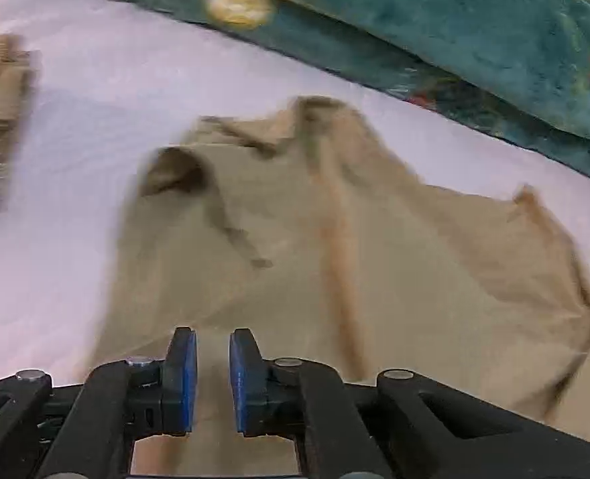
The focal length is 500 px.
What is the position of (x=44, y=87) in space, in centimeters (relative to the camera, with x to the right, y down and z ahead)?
(-25.6, -15.9, 45.8)

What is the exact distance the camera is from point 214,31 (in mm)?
728

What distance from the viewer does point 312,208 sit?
0.435 m

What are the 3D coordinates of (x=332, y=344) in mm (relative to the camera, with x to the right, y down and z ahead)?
(26, 70, 334)

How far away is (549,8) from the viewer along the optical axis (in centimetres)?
78.6

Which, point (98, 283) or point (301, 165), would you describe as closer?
point (98, 283)

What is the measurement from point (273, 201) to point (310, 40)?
1.298 feet

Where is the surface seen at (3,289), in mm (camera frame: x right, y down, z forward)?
(-178, 33, 271)

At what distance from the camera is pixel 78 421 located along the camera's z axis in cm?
7.3

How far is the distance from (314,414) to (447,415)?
25 mm

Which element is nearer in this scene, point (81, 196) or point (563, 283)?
point (81, 196)

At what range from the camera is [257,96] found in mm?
600

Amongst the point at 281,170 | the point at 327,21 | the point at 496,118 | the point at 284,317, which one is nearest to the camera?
the point at 284,317

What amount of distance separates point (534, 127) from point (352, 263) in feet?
2.062

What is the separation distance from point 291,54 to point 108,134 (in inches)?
15.41

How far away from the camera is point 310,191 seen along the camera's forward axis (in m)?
0.452

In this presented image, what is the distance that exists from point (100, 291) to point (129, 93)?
0.935 feet

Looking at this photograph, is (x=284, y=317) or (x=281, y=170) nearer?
(x=284, y=317)

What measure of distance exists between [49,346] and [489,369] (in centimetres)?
31.5

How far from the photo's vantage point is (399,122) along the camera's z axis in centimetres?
71.1

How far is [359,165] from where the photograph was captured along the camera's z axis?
50.4 centimetres

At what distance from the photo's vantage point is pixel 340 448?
72 millimetres

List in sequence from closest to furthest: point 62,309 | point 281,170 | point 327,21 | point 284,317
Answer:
point 62,309, point 284,317, point 281,170, point 327,21
